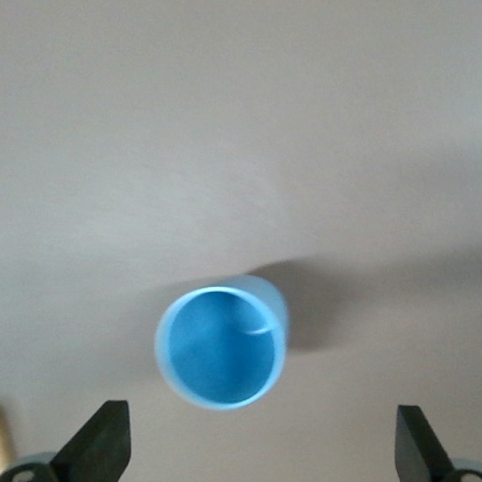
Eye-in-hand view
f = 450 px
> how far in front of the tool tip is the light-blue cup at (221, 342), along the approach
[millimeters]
196 mm along the approach axis.
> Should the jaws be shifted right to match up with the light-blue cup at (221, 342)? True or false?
false
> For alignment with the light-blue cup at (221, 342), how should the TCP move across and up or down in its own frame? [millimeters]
Move 47 mm to the left and 21 mm down.
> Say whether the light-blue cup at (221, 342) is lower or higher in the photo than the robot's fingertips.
The light-blue cup at (221, 342) is higher in the photo.
